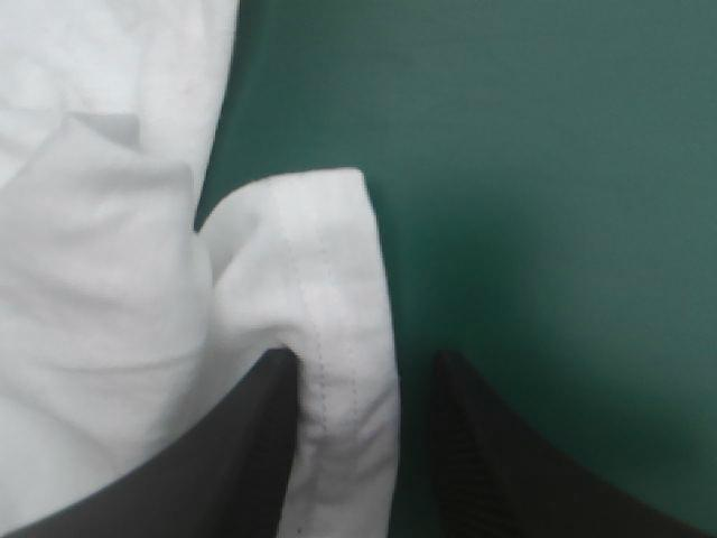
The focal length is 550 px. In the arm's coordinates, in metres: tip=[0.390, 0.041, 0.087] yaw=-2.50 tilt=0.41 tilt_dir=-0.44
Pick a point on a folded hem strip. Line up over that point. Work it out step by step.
Folded hem strip: pixel (336, 290)
Where the gripper would land: (363, 388)
Error right in the image ≈ -0.005 m
Error up in the image ≈ 0.022 m
Image right, in the arm's axes = (cos(yaw), sin(yaw)) = (cos(-2.50), sin(-2.50)) = (-0.801, -0.598)
Image up, in the arm's axes = (-sin(yaw), cos(yaw)) = (0.598, -0.801)
Move = error right × image right + error up × image up = -0.005 × (-0.801, -0.598) + 0.022 × (0.598, -0.801) = (0.017, -0.015) m
Goal = tip + move = (0.390, 0.041) + (0.017, -0.015) = (0.407, 0.026) m
Distance to move = √(0.017² + (-0.015)²) = 0.023 m
Lined up to begin with (within 0.02 m)? 0.023 ≥ 0.02, so no
